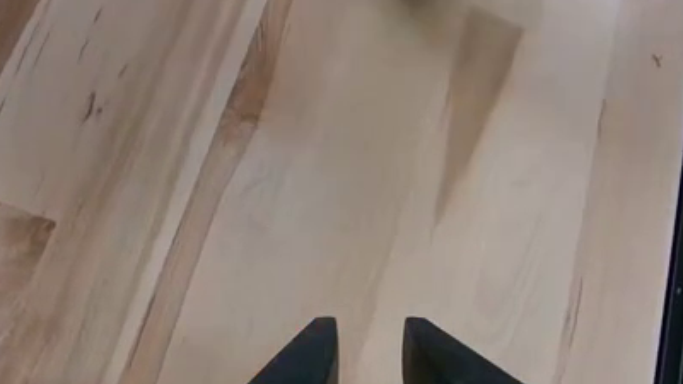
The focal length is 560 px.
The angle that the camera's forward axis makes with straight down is 22 degrees.
